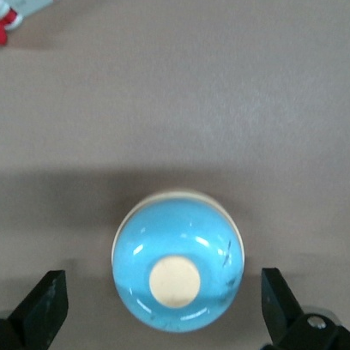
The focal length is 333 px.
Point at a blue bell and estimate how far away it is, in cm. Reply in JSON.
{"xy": [176, 261], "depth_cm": 13.3}
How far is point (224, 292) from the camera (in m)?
0.140
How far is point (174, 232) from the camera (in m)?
0.138
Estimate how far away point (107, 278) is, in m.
0.169
